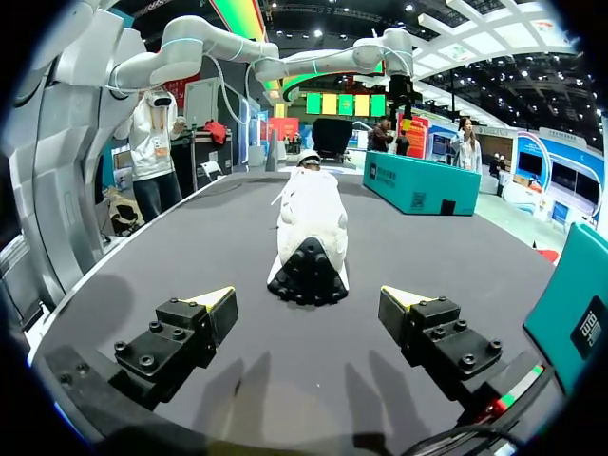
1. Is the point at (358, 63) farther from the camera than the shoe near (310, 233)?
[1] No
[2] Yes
2
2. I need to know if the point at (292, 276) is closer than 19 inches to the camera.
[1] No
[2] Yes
2
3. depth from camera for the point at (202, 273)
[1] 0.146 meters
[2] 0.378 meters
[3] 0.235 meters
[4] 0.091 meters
3
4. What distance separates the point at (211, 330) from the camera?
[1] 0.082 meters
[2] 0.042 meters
1
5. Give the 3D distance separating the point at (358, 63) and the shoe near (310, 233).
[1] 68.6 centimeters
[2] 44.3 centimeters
1
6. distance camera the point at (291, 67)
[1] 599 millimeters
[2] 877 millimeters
1
